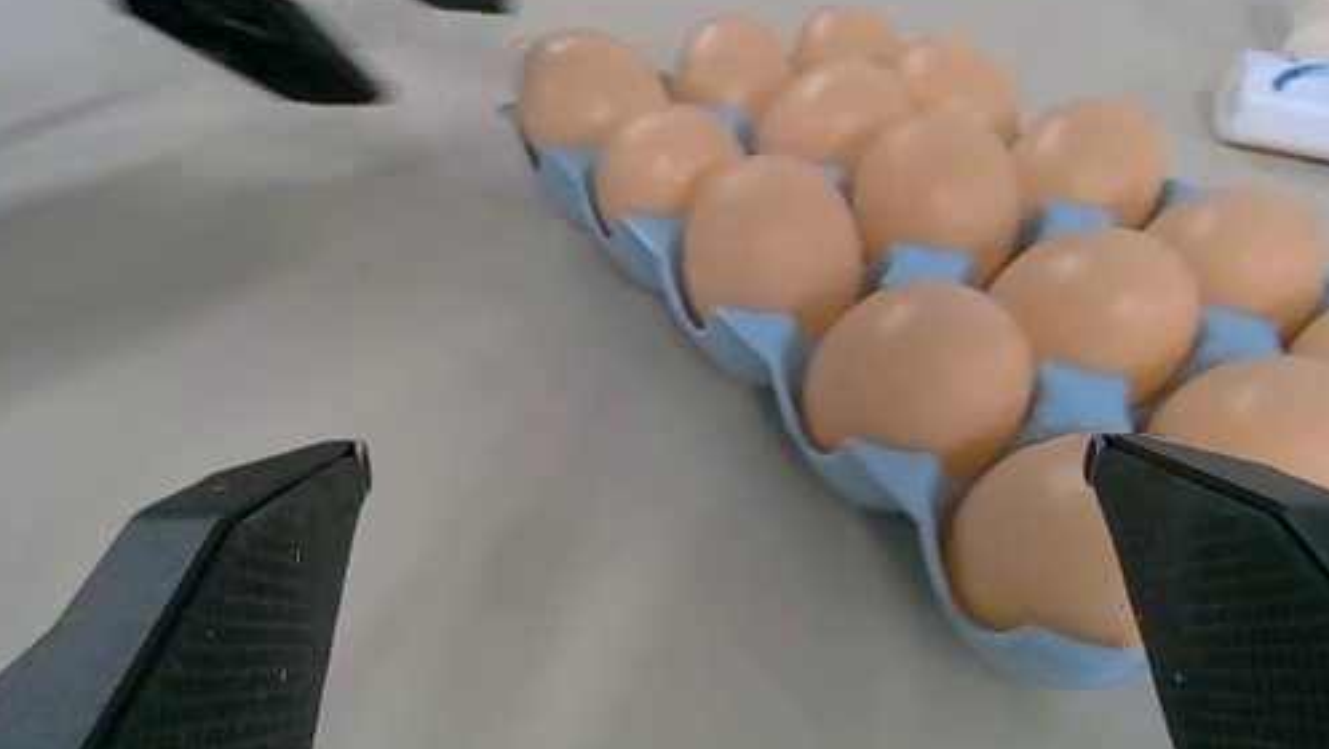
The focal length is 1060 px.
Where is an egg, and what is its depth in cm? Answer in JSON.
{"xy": [923, 370], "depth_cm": 20.5}
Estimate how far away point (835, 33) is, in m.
0.345
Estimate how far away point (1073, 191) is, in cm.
28.0
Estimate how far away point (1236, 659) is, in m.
0.078
